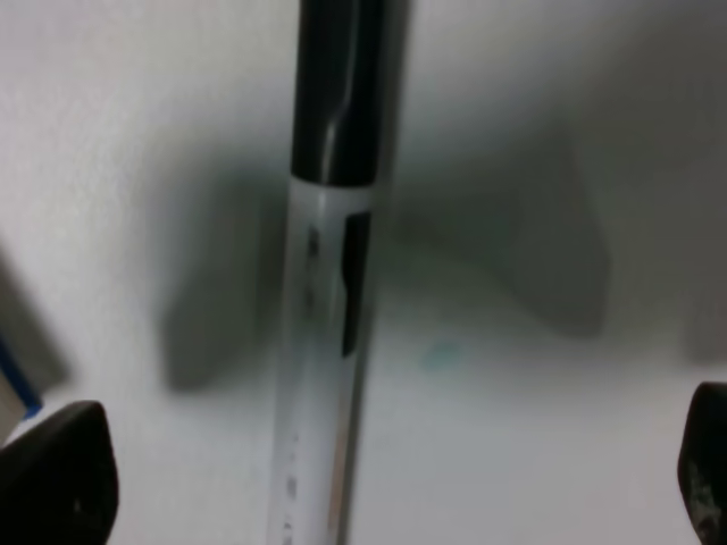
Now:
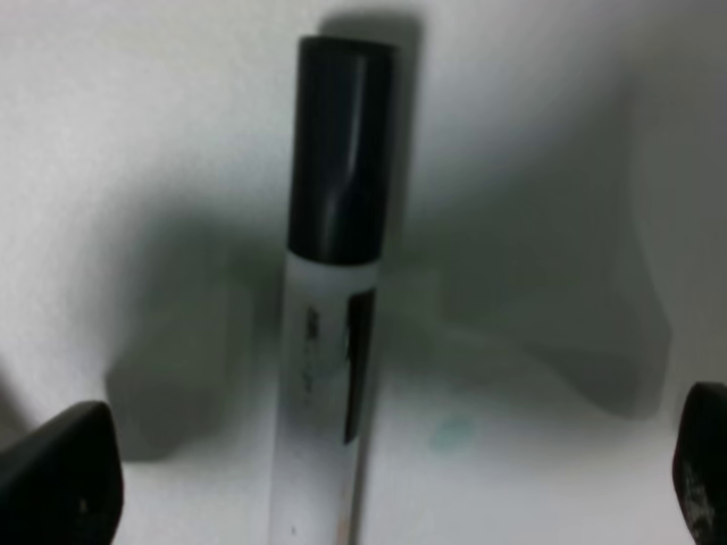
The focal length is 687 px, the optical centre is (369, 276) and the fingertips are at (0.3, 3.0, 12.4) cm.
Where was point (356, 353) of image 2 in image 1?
[353, 272]
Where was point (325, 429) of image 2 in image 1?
[325, 343]
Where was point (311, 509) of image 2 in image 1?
[313, 419]
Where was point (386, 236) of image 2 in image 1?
[380, 163]
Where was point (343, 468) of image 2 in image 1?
[341, 379]
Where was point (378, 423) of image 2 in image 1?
[374, 347]
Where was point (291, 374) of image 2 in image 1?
[294, 292]
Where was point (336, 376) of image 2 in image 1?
[335, 291]
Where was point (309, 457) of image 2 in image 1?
[311, 369]
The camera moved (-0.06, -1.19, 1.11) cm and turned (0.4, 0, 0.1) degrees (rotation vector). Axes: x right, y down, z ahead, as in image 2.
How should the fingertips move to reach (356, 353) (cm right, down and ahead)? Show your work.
In image 1: (353, 272)
Lens distortion: small
Without the rotation = (353, 272) rotated by (-0.4, 0, -0.1) degrees = (353, 277)
Disparity in y = 277 - 353 = -76 px
Pixels from centre = 277 - 276 = 1 px
Depth = (focal length * move down - pixels from centre * move ahead) / disparity = (687 * (-1.19) - 1 * 1.11) / (-76) = (-817.53 - 1.11) / (-76) = -818.64 / (-76) = 10.8 cm
Right of the camera = (x - centre x) * depth / focal length = (356 - 369) * 10.8 / 687 = -0.2 cm
Down from the camera = (y - centre y) * depth / focal length = (353 - 276) * 10.8 / 687 = 1.2 cm
From the fingertips = (right, down, depth) - fingertips = (-0.2, 1.2, 10.8) - (0.3, 3.0, 12.4) = (-0.5, -1.8, -1.6) cm
If I closed now, would that point be between the fingertips? no
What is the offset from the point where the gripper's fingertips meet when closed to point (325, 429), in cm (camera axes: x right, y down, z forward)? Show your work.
In image 1: (325, 343)
Lens distortion: small
Without the rotation = (325, 343) rotated by (-0.4, 0, -0.1) degrees = (325, 348)
Disparity in y = 348 - 429 = -81 px
Pixels from centre = 348 - 276 = 72 px
Depth = (focal length * move down - pixels from centre * move ahead) / disparity = (687 * (-1.19) - 72 * 1.11) / (-81) = (-817.53 - 79.92) / (-81) = -897.45 / (-81) = 11.1 cm
Right of the camera = (x - centre x) * depth / focal length = (325 - 369) * 11.1 / 687 = -0.7 cm
Down from the camera = (y - centre y) * depth / focal length = (429 - 276) * 11.1 / 687 = 2.5 cm
From the fingertips = (right, down, depth) - fingertips = (-0.7, 2.5, 11.1) - (0.3, 3.0, 12.4) = (-1.0, -0.5, -1.3) cm
If I closed now, would that point be between the fingertips? maybe
